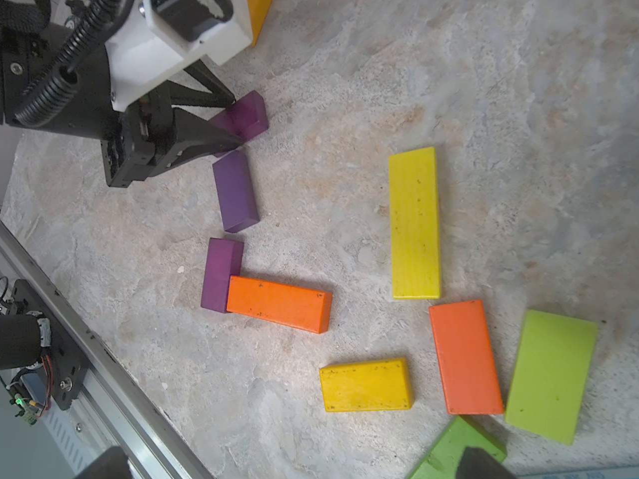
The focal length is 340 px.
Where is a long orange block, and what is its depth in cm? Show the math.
Pixel: (285, 305)
Opposite edges: (275, 322), (282, 284)
Size in the image = √((282 − 275)² + (322 − 284)²) = 39 px
Real size ≈ 2.9 cm
Depth = focal length × real size / size in the image = 340 × 2.9 / 39 = 25.3 cm
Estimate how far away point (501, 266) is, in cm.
20.6
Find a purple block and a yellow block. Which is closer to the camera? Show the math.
Purple block: pixel (232, 173), depth ≈ 29.7 cm
Yellow block: pixel (412, 167), depth ≈ 22.1 cm
Comparison: 22.1 < 29.7
Closer: yellow block
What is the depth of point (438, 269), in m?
0.210
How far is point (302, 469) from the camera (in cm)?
26.4
